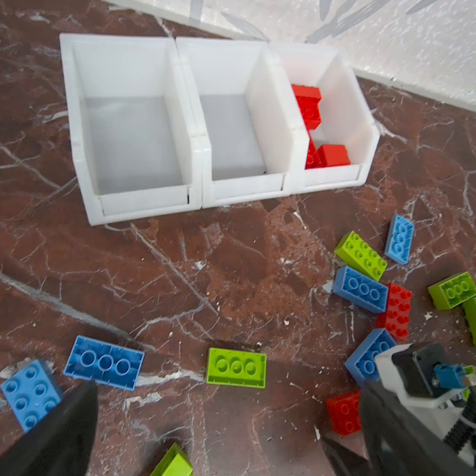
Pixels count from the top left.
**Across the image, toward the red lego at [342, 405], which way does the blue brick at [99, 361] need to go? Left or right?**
right

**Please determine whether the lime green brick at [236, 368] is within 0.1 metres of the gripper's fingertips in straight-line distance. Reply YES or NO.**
NO

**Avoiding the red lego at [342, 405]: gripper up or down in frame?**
up

